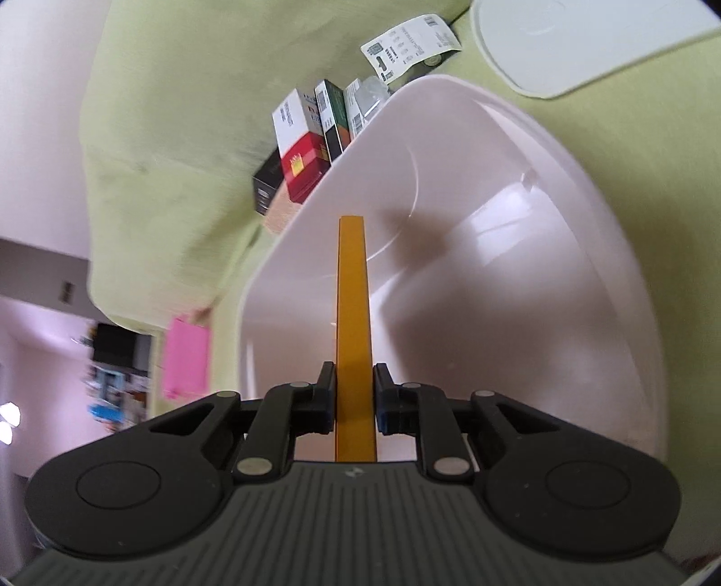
Tell me the distance from the viewpoint to the flat red-and-black box at pixel 353,343.
129 mm
how far is the flat red-and-black box at pixel 353,343 from the white bin at pixel 563,279 in real life
135 mm
Please compute the straight-line distance between the surface at 612,235 and the surface at 313,296.
259 mm
